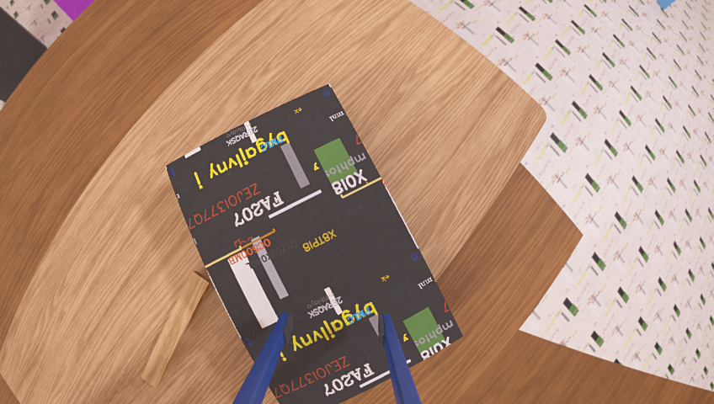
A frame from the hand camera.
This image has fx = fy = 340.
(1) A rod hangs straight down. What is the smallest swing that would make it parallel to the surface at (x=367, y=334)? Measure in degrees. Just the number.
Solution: 90
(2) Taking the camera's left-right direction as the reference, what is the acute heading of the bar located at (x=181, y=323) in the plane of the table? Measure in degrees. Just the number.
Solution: 60
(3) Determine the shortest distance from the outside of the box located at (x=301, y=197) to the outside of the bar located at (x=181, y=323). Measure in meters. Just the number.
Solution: 0.016
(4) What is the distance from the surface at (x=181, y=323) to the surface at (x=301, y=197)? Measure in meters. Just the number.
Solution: 0.141
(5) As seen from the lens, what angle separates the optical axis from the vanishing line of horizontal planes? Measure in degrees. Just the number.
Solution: 80
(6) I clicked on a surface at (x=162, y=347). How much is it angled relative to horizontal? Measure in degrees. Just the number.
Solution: 0
